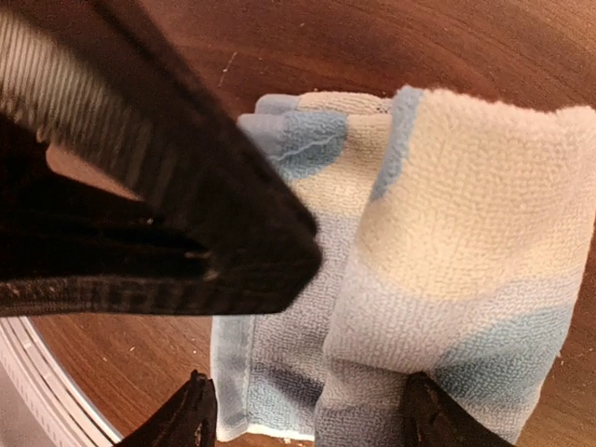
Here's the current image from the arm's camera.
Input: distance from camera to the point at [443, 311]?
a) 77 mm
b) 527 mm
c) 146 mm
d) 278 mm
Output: a
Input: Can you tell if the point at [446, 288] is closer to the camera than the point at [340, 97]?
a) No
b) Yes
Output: b
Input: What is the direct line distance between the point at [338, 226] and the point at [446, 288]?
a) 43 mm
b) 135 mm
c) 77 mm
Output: a
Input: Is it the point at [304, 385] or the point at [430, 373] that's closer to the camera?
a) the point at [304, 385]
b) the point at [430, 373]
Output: b
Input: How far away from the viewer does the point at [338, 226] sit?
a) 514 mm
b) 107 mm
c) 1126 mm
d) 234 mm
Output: b
